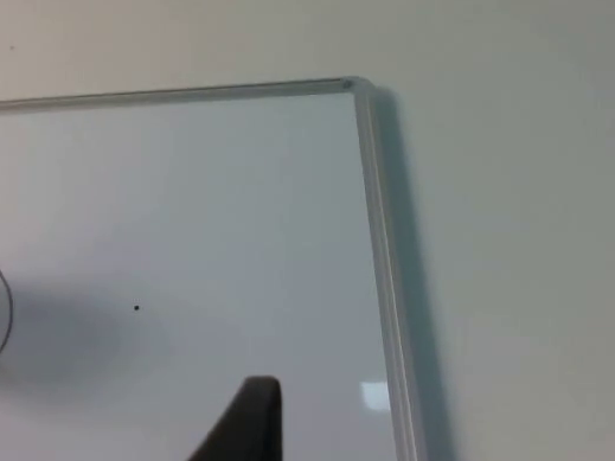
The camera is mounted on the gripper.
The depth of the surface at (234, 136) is twenty-one inches.
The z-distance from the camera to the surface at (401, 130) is twenty-two inches.
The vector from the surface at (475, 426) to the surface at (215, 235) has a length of eight inches.
